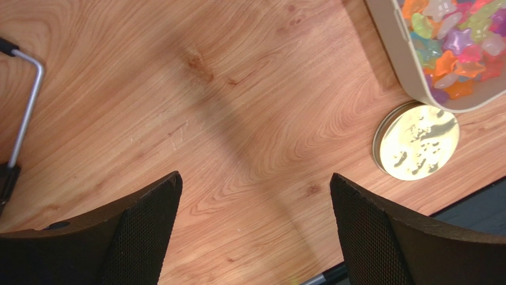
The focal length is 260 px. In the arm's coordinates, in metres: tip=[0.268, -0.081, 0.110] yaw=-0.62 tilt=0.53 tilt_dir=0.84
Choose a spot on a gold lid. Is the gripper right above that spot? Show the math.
Gold lid: at (417, 135)
Going straight down, the gripper lands at: (249, 127)
Error right in the image ≈ 0.165 m
Error up in the image ≈ -0.006 m
Image right, in the arm's axes = (cos(yaw), sin(yaw)) = (cos(-0.62), sin(-0.62)) = (0.814, -0.581)
Image up, in the arm's axes = (-sin(yaw), cos(yaw)) = (0.581, 0.814)
Move = error right × image right + error up × image up = 0.165 × (0.814, -0.581) + (-0.006) × (0.581, 0.814) = (0.131, -0.101) m
Goal = tip + move = (0.268, -0.081) + (0.131, -0.101) = (0.399, -0.182) m
Distance to move = √(0.131² + (-0.101)²) = 0.165 m
Lined up (within 0.02 m)? 0.165 ≥ 0.02, so no
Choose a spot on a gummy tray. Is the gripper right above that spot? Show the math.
Gummy tray: at (401, 56)
Going straight down, the gripper lands at: (249, 127)
Error right in the image ≈ 0.122 m
Error up in the image ≈ 0.067 m
Image right, in the arm's axes = (cos(yaw), sin(yaw)) = (cos(-0.62), sin(-0.62)) = (0.814, -0.581)
Image up, in the arm's axes = (-sin(yaw), cos(yaw)) = (0.581, 0.814)
Move = error right × image right + error up × image up = 0.122 × (0.814, -0.581) + 0.067 × (0.581, 0.814) = (0.138, -0.016) m
Goal = tip + move = (0.268, -0.081) + (0.138, -0.016) = (0.406, -0.097) m
Distance to move = √(0.138² + (-0.016)²) = 0.139 m
Lined up (within 0.02 m)? 0.139 ≥ 0.02, so no
